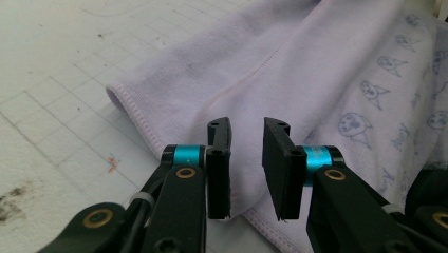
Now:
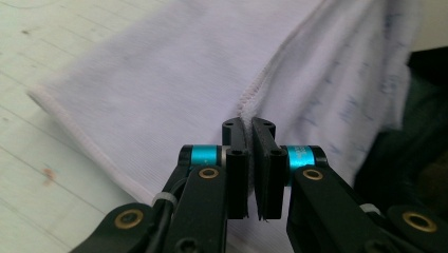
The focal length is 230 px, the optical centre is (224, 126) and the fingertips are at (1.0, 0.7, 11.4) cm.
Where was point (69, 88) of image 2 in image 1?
[144, 89]
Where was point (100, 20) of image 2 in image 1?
[164, 31]
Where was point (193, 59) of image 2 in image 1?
[248, 73]
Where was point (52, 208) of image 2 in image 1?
[113, 193]
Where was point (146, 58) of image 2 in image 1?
[206, 67]
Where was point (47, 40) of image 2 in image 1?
[117, 44]
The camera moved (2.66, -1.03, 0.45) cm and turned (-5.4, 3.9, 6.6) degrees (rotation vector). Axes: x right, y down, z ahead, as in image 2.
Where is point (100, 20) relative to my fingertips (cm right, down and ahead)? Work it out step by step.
In image 1: (164, 31)
Lens distortion: small
With the camera's turn undone = (164, 31) rotated by (5.4, -3.9, -6.6) degrees = (131, 11)
Parallax in x = 131 - 100 = 31 px
Pixels from centre = 131 - 224 = -93 px
Depth = (focal length * move right - pixels from centre * move ahead) / parallax = (230 * 2.66 - (-93) * 0.45) / 31 = (611.8 - (-41.85)) / 31 = 653.65 / 31 = 21.1 cm
Right of the camera ≈ -11.4 cm
Down from the camera ≈ -9.9 cm
From the fingertips = (right, down, depth) - fingertips = (-11.4, -9.9, 21.1) - (1.0, 0.7, 11.4) = (-12.4, -10.6, 9.7) cm
Between the fingers? no
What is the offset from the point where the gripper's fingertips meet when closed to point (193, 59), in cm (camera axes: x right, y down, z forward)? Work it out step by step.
In image 1: (248, 73)
Lens distortion: small
With the camera's turn undone = (248, 73) rotated by (5.4, -3.9, -6.6) degrees = (225, 48)
Parallax in x = 225 - 193 = 32 px
Pixels from centre = 225 - 224 = 1 px
Depth = (focal length * move right - pixels from centre * move ahead) / parallax = (230 * 2.66 - 1 * 0.45) / 32 = (611.8 - 0.45) / 32 = 611.35 / 32 = 19.1 cm
Right of the camera = (x - centre x) * depth / focal length = (193 - 224) * 19.1 / 230 = -2.6 cm
Down from the camera = (y - centre y) * depth / focal length = (59 - 126) * 19.1 / 230 = -5.6 cm
From the fingertips = (right, down, depth) - fingertips = (-2.6, -5.6, 19.1) - (1.0, 0.7, 11.4) = (-3.6, -6.3, 7.7) cm
Between the fingers? no
